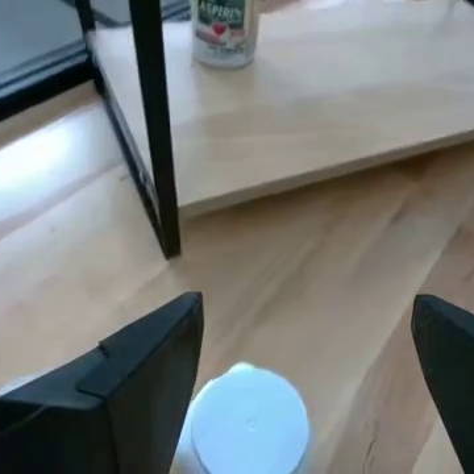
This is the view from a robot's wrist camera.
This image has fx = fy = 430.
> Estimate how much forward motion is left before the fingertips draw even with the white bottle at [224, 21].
Approximately 23.2cm
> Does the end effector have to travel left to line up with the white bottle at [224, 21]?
Yes
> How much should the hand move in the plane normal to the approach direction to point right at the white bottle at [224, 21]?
Left by 4.8cm; up by 9.8cm
